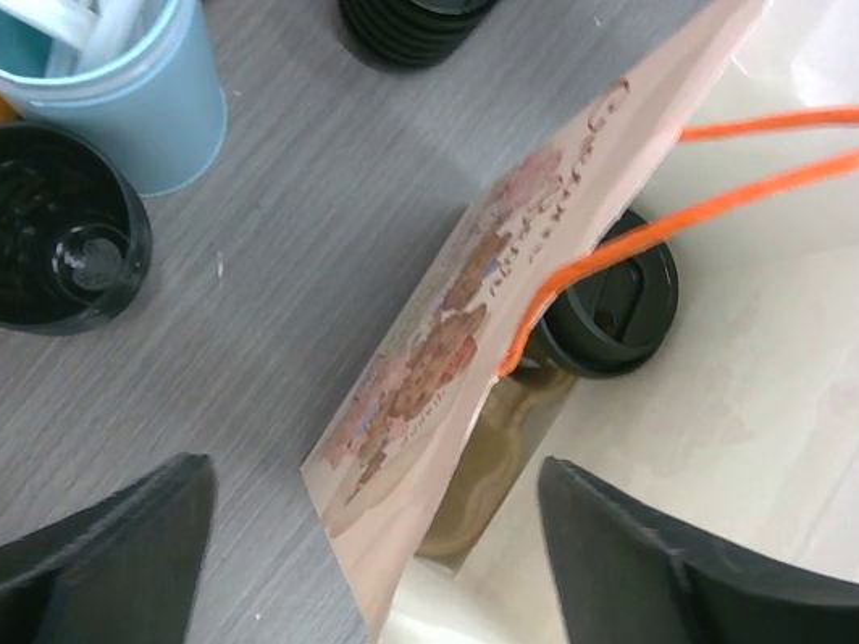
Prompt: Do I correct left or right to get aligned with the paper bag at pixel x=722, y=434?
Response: Right, as far as I can tell.

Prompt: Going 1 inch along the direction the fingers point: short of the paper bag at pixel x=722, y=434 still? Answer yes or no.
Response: yes

